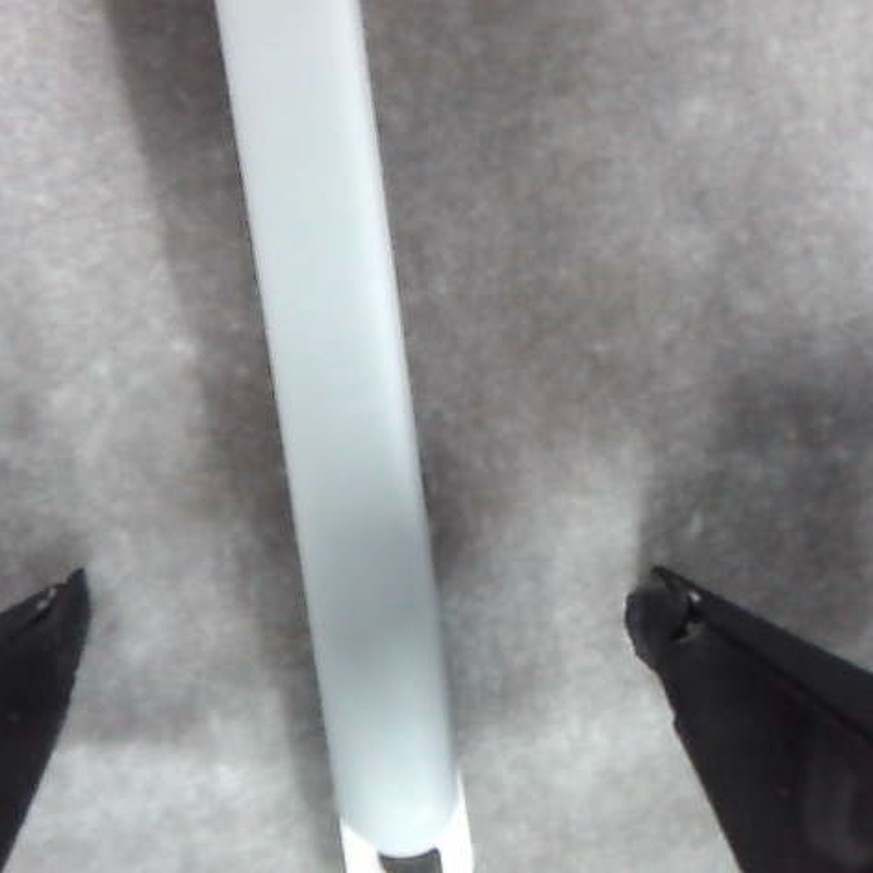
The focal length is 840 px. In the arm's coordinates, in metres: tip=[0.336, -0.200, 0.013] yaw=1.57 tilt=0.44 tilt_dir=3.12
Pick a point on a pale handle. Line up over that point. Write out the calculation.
Pale handle: at (334, 449)
Spot straight below the gripper: (367, 599)
Error right in the picture ≈ -0.005 m
Error up in the picture ≈ 0.023 m
Picture right, in the arm's axes = (cos(yaw), sin(yaw)) = (cos(1.57), sin(1.57)) = (0.001, 1.000)
Picture up, in the arm's axes = (-sin(yaw), cos(yaw)) = (-1.000, 0.001)
Move = error right × picture right + error up × picture up = -0.005 × (0.001, 1.000) + 0.023 × (-1.000, 0.001) = (-0.023, -0.005) m
Target = tip + move = (0.336, -0.200) + (-0.023, -0.005) = (0.313, -0.205) m
Distance to move = √((-0.023)² + (-0.005)²) = 0.024 m
Lined up to begin with (within 0.02 m)? 0.024 ≥ 0.02, so no
